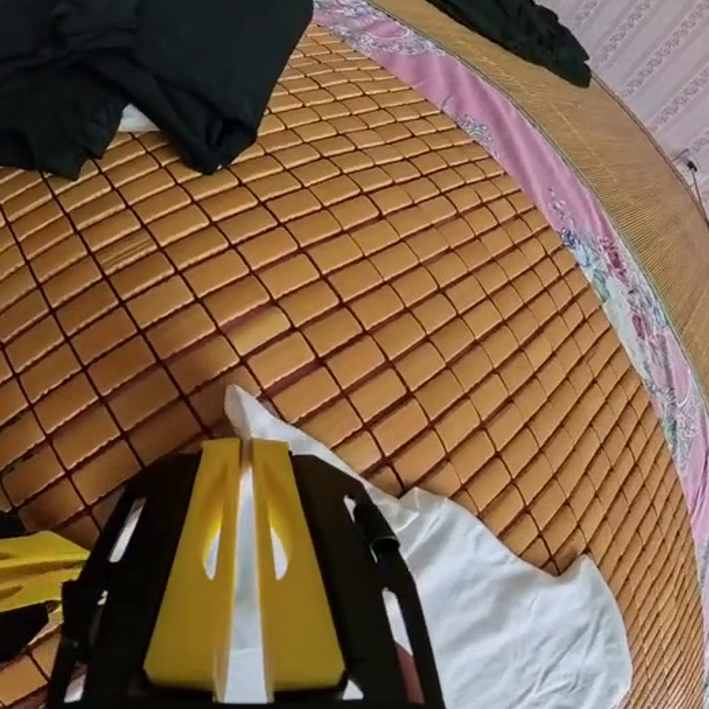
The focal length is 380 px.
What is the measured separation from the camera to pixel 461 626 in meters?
0.211

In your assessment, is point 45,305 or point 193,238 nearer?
point 45,305

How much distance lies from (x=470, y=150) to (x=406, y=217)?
6.58 inches

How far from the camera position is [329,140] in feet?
1.058

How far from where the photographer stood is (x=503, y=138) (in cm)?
45.4

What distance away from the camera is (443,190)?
346 mm

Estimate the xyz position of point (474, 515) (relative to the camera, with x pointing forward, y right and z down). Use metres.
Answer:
(0.242, 0.086, 0.102)

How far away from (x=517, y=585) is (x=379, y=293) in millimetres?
226

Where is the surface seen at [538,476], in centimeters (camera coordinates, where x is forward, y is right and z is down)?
(27.5, 14.6, 8.4)

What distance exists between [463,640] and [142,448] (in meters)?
0.241

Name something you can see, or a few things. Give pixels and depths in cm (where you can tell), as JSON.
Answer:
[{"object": "shirt", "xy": [519, 634], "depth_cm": 22.4}, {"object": "white sleeve", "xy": [246, 415]}, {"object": "crumpled black garment", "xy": [67, 21]}]

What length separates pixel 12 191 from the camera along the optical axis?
204 mm

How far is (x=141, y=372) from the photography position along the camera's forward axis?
7.62 inches

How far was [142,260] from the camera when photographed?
21.8 cm

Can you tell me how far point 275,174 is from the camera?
28.3 centimetres

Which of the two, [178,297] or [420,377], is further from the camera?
[420,377]

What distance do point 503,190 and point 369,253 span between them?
0.677 ft

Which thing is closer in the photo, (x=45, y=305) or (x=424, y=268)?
(x=45, y=305)
